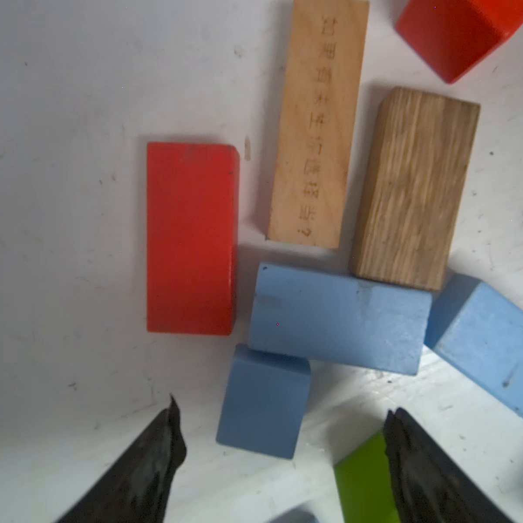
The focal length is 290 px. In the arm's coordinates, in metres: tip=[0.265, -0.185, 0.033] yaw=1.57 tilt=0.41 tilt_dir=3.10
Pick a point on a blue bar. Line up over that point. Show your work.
Blue bar: pixel (340, 317)
Spot straight below the gripper: (280, 404)
Offset right in the image ≈ 0.020 m
Offset up in the image ≈ 0.030 m
Image right, in the arm's axes = (cos(yaw), sin(yaw)) = (cos(1.57), sin(1.57)) = (0.001, 1.000)
Image up, in the arm's axes = (-sin(yaw), cos(yaw)) = (-1.000, 0.001)
Move = offset right * image right + offset up * image up = 0.020 * (0.001, 1.000) + 0.030 * (-1.000, 0.001) = (-0.030, 0.020) m
Goal = tip + move = (0.265, -0.185) + (-0.030, 0.020) = (0.235, -0.165) m
Distance to move = sqrt((-0.030)^2 + 0.020^2) = 0.036 m
Already lined up (within 0.02 m)? 0.036 >= 0.02, so no
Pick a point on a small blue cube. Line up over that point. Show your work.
Small blue cube: pixel (261, 397)
Spot straight below the gripper: (280, 404)
Offset right in the image ≈ -0.007 m
Offset up in the image ≈ 0.002 m
Image right, in the arm's axes = (cos(yaw), sin(yaw)) = (cos(1.57), sin(1.57)) = (0.001, 1.000)
Image up, in the arm's axes = (-sin(yaw), cos(yaw)) = (-1.000, 0.001)
Move = offset right * image right + offset up * image up = -0.007 * (0.001, 1.000) + 0.002 * (-1.000, 0.001) = (-0.002, -0.007) m
Goal = tip + move = (0.265, -0.185) + (-0.002, -0.007) = (0.263, -0.192) m
Distance to move = sqrt((-0.002)^2 + (-0.007)^2) = 0.007 m
Already lined up (within 0.02 m)? 0.007 < 0.02, so yes
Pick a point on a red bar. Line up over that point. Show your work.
Red bar: pixel (189, 236)
Spot straight below the gripper: (280, 404)
Offset right in the image ≈ -0.031 m
Offset up in the image ≈ 0.056 m
Image right, in the arm's axes = (cos(yaw), sin(yaw)) = (cos(1.57), sin(1.57)) = (0.001, 1.000)
Image up, in the arm's axes = (-sin(yaw), cos(yaw)) = (-1.000, 0.001)
Move = offset right * image right + offset up * image up = -0.031 * (0.001, 1.000) + 0.056 * (-1.000, 0.001) = (-0.056, -0.031) m
Goal = tip + move = (0.265, -0.185) + (-0.056, -0.031) = (0.209, -0.216) m
Distance to move = sqrt((-0.056)^2 + (-0.031)^2) = 0.064 m
Already lined up (within 0.02 m)? 0.064 >= 0.02, so no
